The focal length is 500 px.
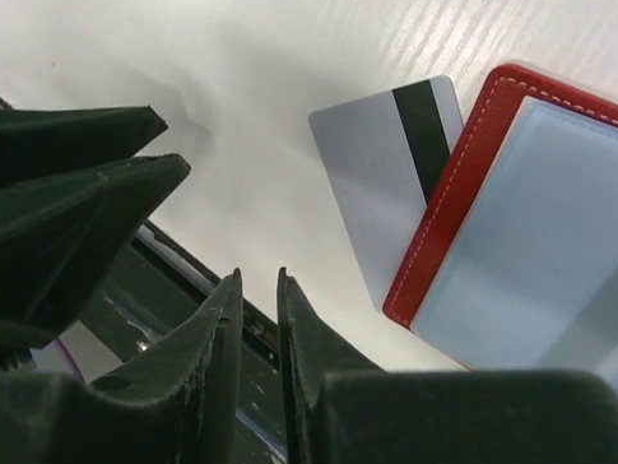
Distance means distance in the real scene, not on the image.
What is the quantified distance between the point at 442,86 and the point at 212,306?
9.3 cm

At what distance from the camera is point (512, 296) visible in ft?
0.529

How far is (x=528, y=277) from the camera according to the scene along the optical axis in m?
0.155

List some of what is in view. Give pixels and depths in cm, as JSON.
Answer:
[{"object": "holder", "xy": [557, 232], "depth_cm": 14.4}]

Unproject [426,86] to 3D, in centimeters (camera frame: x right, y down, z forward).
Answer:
(3.5, -4.4, 15.2)

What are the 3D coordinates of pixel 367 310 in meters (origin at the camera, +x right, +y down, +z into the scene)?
(0.024, 0.032, 0.209)

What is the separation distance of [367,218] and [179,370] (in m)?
0.118

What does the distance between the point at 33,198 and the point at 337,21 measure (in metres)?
0.109

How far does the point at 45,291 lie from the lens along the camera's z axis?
0.167 metres

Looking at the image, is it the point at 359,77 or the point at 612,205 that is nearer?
the point at 612,205

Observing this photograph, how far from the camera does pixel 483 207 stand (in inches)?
6.07

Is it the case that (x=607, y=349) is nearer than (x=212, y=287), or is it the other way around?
(x=607, y=349)

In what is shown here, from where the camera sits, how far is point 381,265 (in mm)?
194

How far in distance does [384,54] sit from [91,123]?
109mm

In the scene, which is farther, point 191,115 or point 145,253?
point 145,253

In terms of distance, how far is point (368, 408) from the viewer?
0.035 meters

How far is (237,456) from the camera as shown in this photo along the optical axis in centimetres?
33.9

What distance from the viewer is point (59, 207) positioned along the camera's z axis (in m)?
0.150
